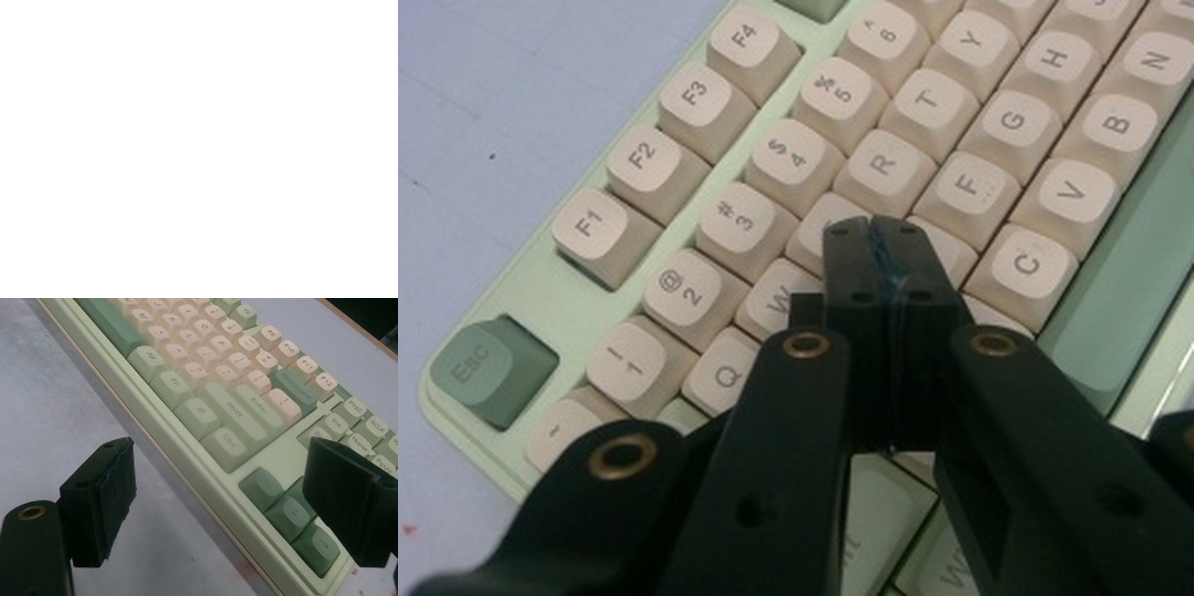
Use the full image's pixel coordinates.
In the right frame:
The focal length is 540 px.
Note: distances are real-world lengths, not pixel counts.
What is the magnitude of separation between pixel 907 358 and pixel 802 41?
0.09 m

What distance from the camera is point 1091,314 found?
10.0 cm

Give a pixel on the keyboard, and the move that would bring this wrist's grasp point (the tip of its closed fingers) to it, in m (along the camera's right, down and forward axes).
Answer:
(1172, 249), offset (0.060, -0.005, -0.007)

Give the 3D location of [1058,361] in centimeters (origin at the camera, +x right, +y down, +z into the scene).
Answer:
(5.0, 1.2, 9.8)

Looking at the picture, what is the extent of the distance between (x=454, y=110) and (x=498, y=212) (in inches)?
2.01

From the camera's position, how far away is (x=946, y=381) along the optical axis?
7.9 centimetres

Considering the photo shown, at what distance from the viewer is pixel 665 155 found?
0.12 m

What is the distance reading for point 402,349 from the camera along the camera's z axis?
17.2cm

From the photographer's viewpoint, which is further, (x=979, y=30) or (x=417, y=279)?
(x=417, y=279)

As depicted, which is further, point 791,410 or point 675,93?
point 675,93

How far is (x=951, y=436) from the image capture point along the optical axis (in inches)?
3.18

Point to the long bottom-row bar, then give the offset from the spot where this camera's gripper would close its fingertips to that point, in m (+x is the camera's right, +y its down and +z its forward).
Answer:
(1185, 187), offset (0.065, -0.018, -0.005)

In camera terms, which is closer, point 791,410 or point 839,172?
point 791,410

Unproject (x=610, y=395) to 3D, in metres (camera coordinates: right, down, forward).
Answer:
(-0.037, 0.020, 0.111)

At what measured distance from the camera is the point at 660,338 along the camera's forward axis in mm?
114

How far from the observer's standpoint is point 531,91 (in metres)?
0.20

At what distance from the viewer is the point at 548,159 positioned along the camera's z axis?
18.4 cm

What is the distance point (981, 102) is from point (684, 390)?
0.09m

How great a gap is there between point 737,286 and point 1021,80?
7.9 centimetres
